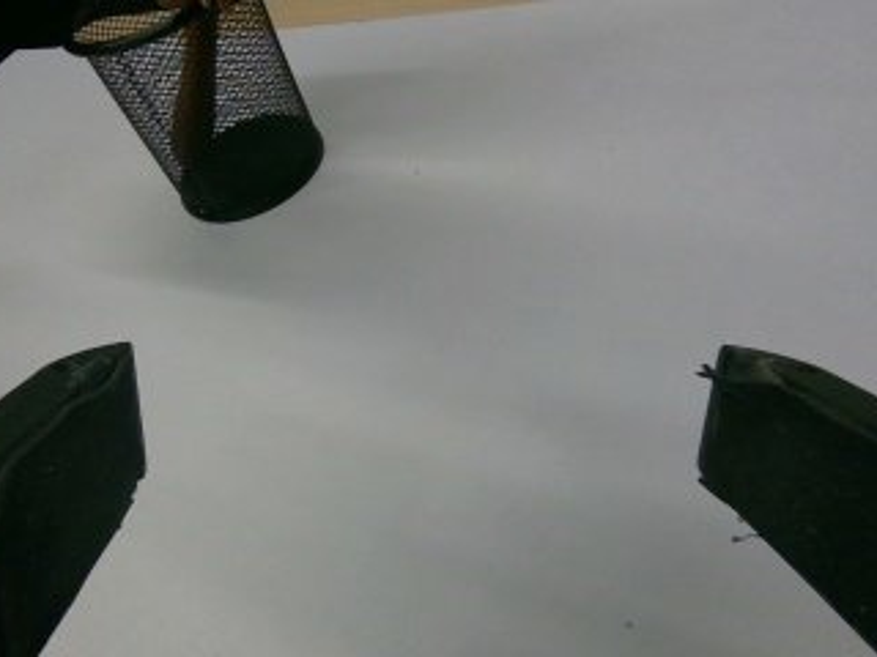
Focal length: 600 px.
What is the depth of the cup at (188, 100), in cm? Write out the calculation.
Real span ≈ 7.7 cm
Opposite edges: (140, 137), (276, 36)
Span in pixels = √((276 - 140)² + (137 - 36)²) = 169 px
Depth = focal length × real span / span in pixels = 600 × 7.7 / 169 = 27.3 cm
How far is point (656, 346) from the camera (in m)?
0.189
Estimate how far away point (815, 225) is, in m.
0.199
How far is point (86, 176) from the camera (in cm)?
37.7
